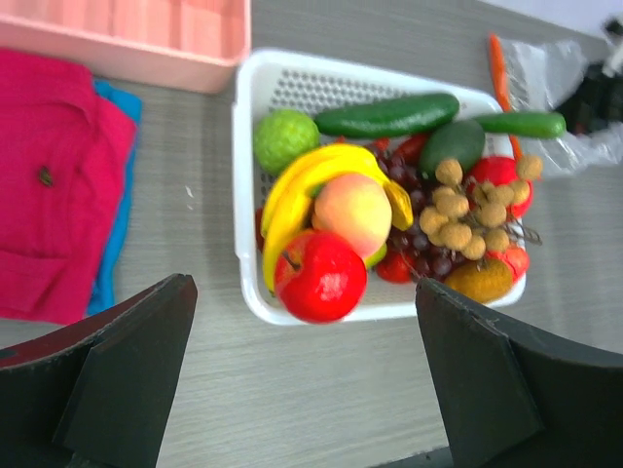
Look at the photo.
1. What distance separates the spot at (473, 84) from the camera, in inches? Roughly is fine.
25 inches
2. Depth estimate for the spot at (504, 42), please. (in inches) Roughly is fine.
26 inches
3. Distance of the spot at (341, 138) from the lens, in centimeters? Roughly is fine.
44 centimeters
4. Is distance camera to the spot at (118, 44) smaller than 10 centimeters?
no
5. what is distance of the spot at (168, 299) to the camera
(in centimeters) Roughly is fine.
12 centimeters
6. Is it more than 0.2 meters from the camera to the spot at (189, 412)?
yes
